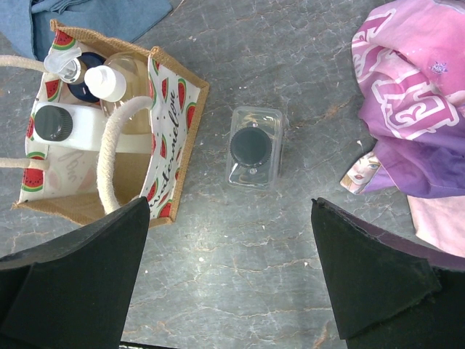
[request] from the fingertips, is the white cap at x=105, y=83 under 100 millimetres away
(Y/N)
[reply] N
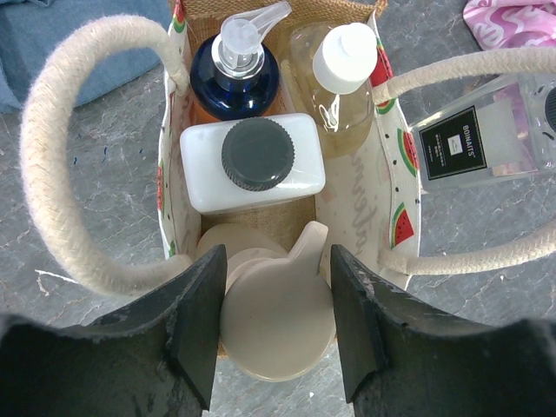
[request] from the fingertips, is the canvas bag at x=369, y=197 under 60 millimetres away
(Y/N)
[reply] N
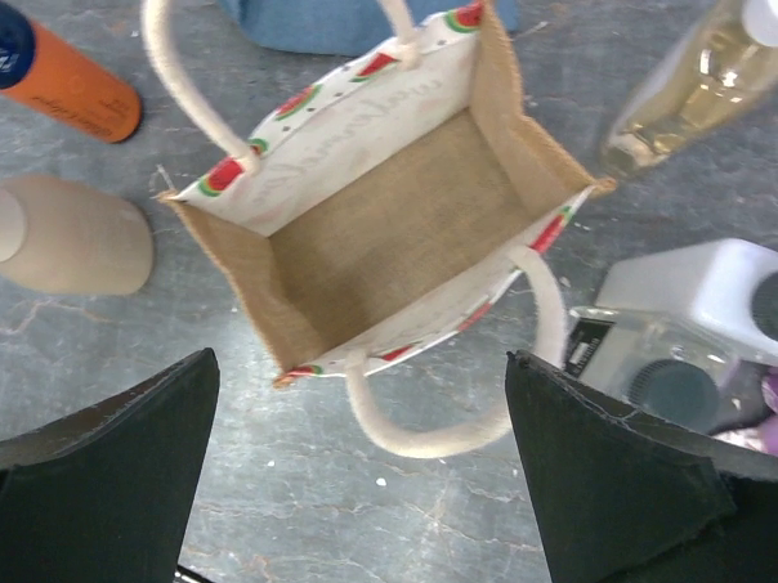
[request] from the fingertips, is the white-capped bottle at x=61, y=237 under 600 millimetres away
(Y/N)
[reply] Y
